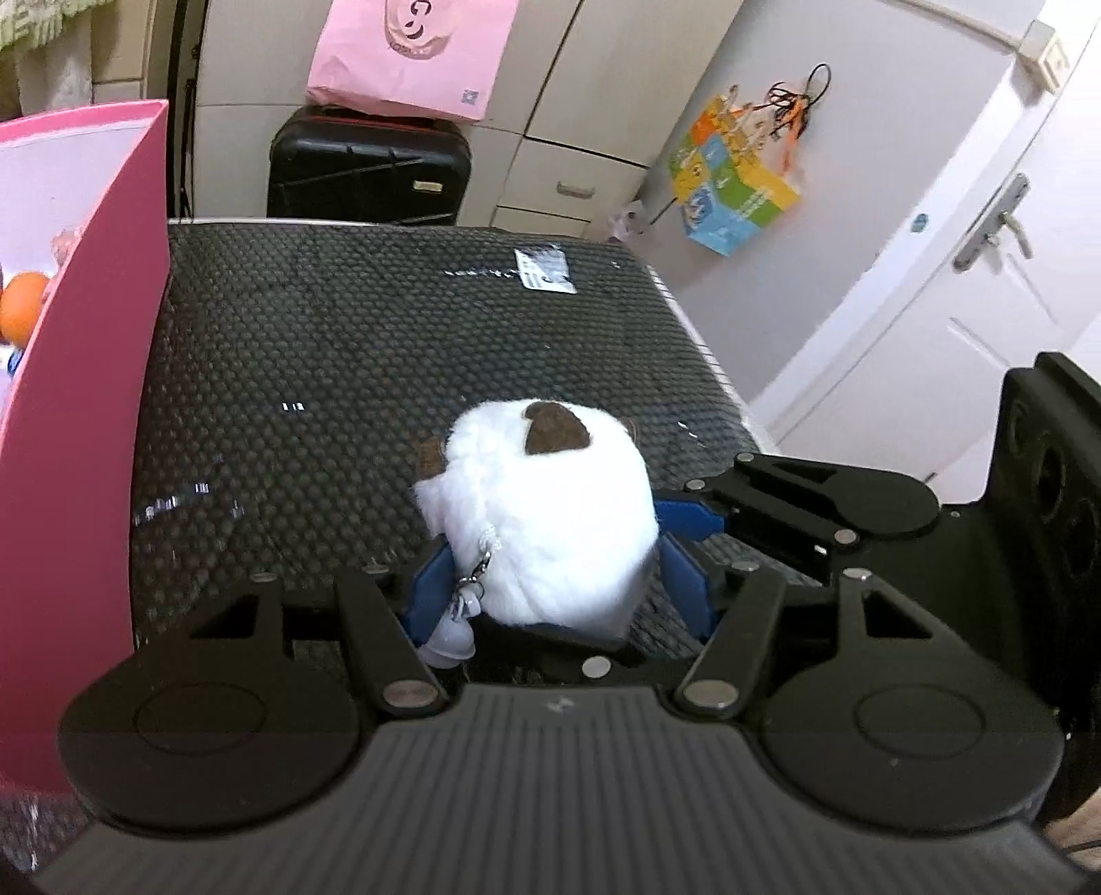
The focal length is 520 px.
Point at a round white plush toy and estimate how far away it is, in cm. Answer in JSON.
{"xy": [544, 486], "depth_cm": 13.7}
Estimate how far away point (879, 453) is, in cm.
108.4
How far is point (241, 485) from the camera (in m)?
0.19
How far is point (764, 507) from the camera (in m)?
0.16
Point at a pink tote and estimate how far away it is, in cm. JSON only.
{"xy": [387, 57], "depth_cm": 64.6}
